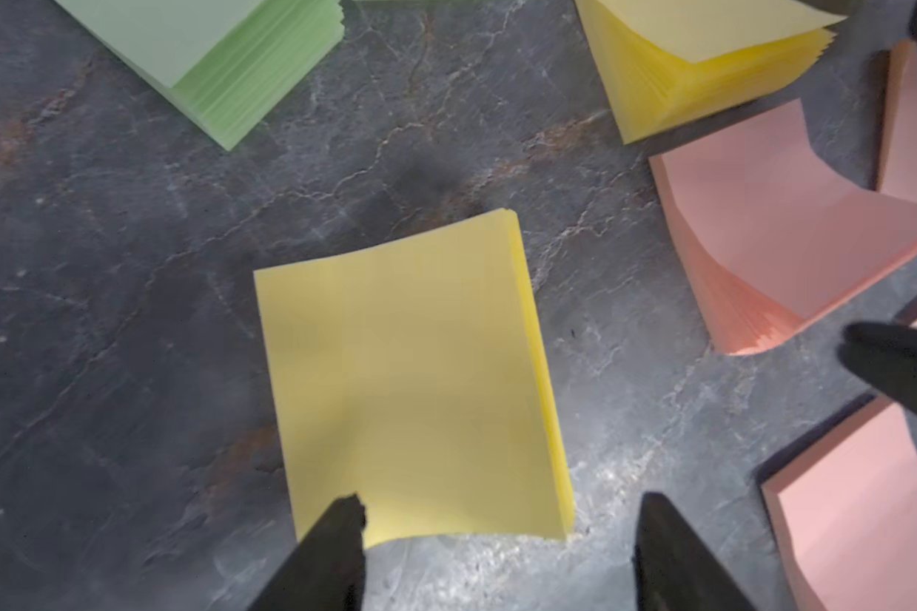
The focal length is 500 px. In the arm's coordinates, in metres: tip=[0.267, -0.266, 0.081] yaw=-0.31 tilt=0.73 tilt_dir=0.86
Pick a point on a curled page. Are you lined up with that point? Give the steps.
Curled page: pixel (383, 345)
Spot straight below the gripper: (423, 455)
Offset right in the picture: about -0.017 m
Offset up in the picture: about 0.031 m
Picture right, in the arm's axes = (cos(yaw), sin(yaw)) = (cos(-0.31), sin(-0.31)) = (0.952, -0.305)
Picture up, in the arm's axes = (-sin(yaw), cos(yaw)) = (0.305, 0.952)
Move = offset right * picture right + offset up * picture up = -0.017 * (0.952, -0.305) + 0.031 * (0.305, 0.952) = (-0.007, 0.035) m
Goal = tip + move = (0.267, -0.266) + (-0.007, 0.035) = (0.260, -0.231) m
Distance to move = sqrt((-0.007)^2 + 0.035^2) = 0.036 m
Lined up (within 0.02 m)? 0.036 >= 0.02, so no
